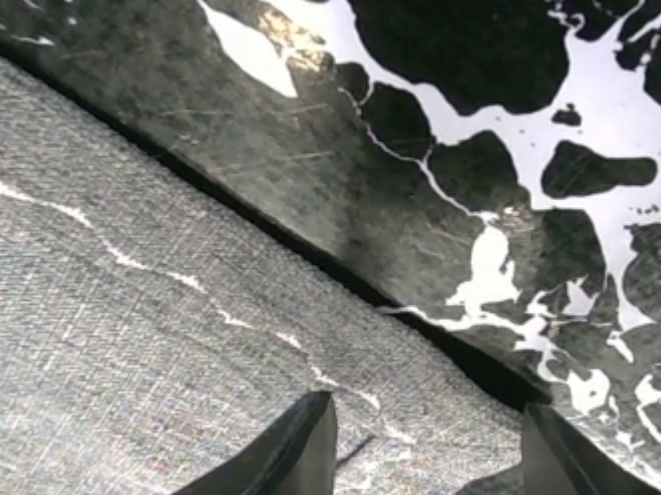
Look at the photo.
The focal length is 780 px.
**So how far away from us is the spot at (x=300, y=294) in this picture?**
The z-distance from the camera to the spot at (x=300, y=294) is 14.7 centimetres.

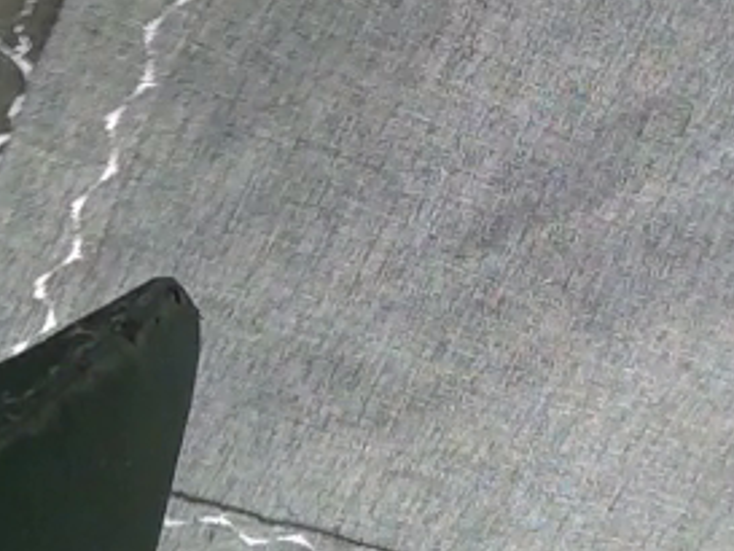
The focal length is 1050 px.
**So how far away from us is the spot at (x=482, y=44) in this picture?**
The z-distance from the camera to the spot at (x=482, y=44) is 25.4 centimetres.

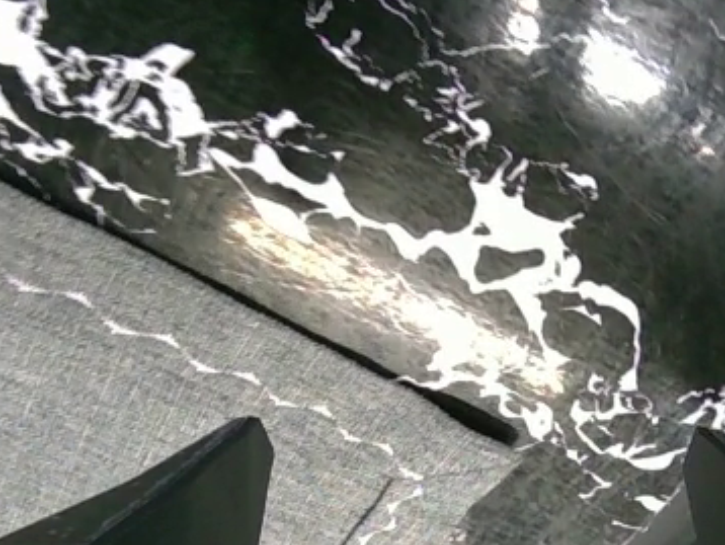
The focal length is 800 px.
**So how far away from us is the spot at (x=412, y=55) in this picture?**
The z-distance from the camera to the spot at (x=412, y=55) is 17.8 centimetres.

